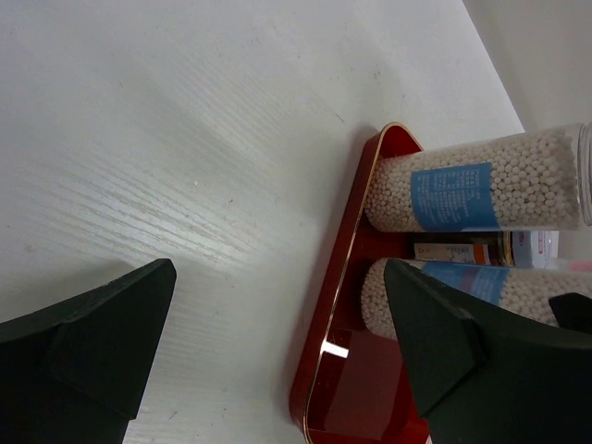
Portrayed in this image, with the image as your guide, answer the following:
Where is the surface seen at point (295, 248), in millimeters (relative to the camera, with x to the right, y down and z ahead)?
(4, 14, 231)

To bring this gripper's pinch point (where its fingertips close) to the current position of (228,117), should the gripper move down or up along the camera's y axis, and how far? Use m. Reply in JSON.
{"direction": "up", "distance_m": 0.077}

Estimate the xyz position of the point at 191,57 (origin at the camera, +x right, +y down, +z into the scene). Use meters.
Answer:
(-0.051, -0.087, 0.185)

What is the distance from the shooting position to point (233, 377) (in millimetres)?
197

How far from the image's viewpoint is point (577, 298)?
0.165 meters

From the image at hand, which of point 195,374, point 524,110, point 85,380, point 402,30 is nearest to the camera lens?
point 85,380

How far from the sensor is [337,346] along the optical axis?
254 millimetres

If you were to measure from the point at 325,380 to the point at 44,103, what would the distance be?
0.726 ft

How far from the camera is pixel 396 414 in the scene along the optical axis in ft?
1.000

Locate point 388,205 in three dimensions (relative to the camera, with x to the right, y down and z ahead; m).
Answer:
(0.071, -0.015, 0.258)

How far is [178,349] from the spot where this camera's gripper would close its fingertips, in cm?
7.1

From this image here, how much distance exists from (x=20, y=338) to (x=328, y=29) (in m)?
0.264

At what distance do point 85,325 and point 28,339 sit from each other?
0.73 inches

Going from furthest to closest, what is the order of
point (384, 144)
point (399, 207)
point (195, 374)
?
1. point (384, 144)
2. point (399, 207)
3. point (195, 374)

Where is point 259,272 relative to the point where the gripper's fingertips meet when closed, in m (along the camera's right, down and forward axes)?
(-0.013, 0.010, 0.061)

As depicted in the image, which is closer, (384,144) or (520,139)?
(520,139)

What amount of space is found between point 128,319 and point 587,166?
0.217 metres

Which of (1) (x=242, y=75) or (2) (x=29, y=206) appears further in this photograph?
(1) (x=242, y=75)

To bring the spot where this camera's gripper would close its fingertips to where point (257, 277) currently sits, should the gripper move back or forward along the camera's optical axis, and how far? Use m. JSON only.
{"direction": "forward", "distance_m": 0.061}

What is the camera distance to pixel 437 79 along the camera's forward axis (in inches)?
14.91

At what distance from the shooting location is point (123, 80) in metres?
0.162

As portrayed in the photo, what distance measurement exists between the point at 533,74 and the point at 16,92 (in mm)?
625

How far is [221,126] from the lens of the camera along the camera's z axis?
197 millimetres

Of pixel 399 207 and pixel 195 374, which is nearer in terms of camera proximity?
pixel 195 374

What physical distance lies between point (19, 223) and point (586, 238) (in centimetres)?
96.2

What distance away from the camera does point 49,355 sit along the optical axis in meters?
0.080

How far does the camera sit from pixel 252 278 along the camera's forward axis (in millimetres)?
207
